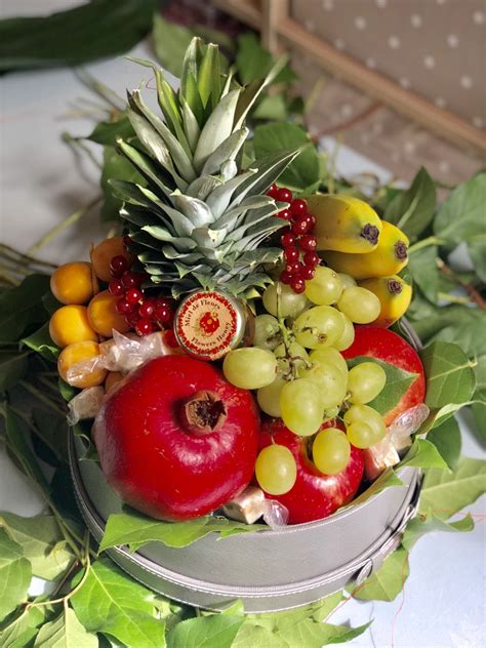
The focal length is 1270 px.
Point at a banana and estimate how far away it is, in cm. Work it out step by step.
Position in the image: (374, 258)
Endpoints: (332, 269), (408, 244)
Size in the image = sqrt((408 - 332)^2 + (269 - 244)^2) = 80 px
Physical size ≈ 5.3 cm
Depth = focal length * physical size / size in the image = 1270 * 5.3 / 80 = 84.1 cm
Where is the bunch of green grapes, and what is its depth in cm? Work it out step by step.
Position in the image: (313, 365)
Endpoints: (307, 281), (331, 472)
Size in the image = sqrt((331 - 307)^2 + (472 - 281)^2) = 193 px
Physical size ≈ 12.0 cm
Depth = focal length * physical size / size in the image = 1270 * 12.0 / 193 = 79.0 cm
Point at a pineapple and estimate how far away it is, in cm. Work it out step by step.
Position in the image: (200, 181)
Endpoints: (190, 44), (208, 288)
Size in the image = sqrt((208 - 190)^2 + (288 - 44)^2) = 245 px
Physical size ≈ 15.1 cm
Depth = focal length * physical size / size in the image = 1270 * 15.1 / 245 = 78.3 cm
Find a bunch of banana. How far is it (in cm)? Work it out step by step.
Position in the image: (363, 250)
Endpoints: (318, 194), (406, 309)
Size in the image = sqrt((406 - 318)^2 + (309 - 194)^2) = 145 px
Physical size ≈ 9.5 cm
Depth = focal length * physical size / size in the image = 1270 * 9.5 / 145 = 83.2 cm
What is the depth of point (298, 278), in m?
0.801
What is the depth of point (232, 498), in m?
0.793
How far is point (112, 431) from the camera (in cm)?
77.3
